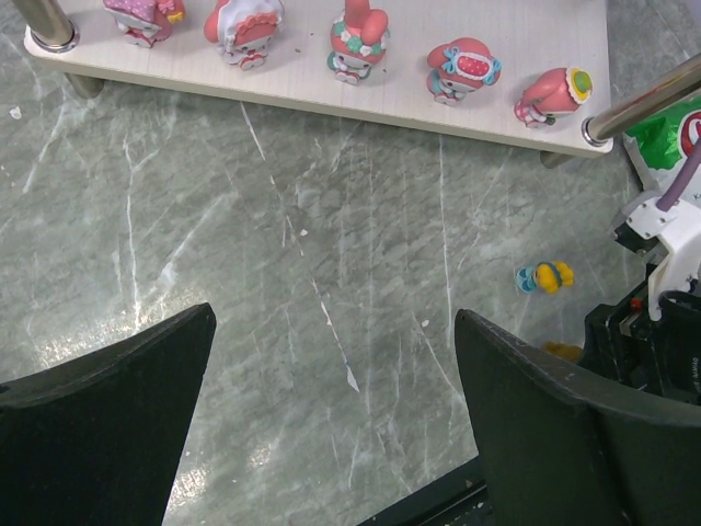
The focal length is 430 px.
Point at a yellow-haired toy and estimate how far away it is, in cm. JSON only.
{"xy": [549, 276], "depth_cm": 39.4}
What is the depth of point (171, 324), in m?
0.122
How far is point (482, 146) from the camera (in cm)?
45.3
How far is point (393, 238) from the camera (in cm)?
41.4
